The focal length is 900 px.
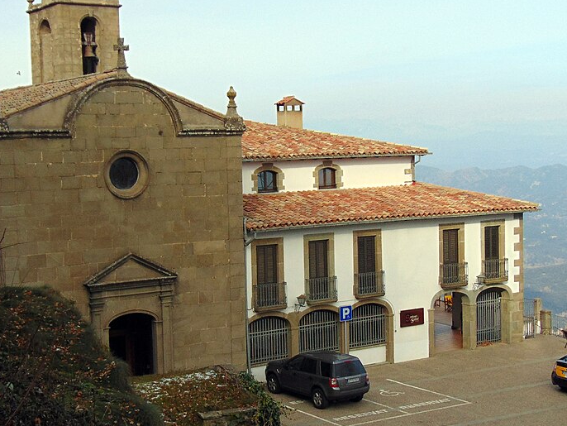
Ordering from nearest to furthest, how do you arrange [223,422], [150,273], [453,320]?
[223,422] → [150,273] → [453,320]

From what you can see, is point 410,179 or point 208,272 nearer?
point 208,272

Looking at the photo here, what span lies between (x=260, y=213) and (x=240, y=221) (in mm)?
2861

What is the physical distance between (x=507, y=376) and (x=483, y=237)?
5740 mm

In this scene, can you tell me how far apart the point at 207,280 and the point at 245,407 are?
359 inches

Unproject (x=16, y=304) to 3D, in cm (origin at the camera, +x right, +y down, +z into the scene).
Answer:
(-500, 172, 1660)

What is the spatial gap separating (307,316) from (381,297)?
2.90 metres

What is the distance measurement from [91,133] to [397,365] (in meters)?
13.6

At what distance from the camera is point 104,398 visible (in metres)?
12.6

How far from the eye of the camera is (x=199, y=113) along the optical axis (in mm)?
24625

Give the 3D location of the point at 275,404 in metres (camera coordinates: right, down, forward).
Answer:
(-0.15, 3.60, 16.82)

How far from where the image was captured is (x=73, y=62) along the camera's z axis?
2770 centimetres

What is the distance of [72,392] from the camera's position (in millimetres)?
12011

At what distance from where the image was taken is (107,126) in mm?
23037

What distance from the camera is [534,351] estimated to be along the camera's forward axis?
3221 centimetres

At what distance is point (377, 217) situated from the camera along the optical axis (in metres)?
29.6

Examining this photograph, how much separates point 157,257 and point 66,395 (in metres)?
13.1

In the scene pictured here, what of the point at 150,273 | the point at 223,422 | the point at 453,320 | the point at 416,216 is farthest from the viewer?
the point at 453,320

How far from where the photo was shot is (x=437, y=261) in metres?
31.4

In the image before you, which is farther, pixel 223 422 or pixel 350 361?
pixel 350 361

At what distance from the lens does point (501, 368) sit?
29.6 m

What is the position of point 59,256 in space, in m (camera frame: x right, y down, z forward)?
(-5.68, 1.11, 22.54)
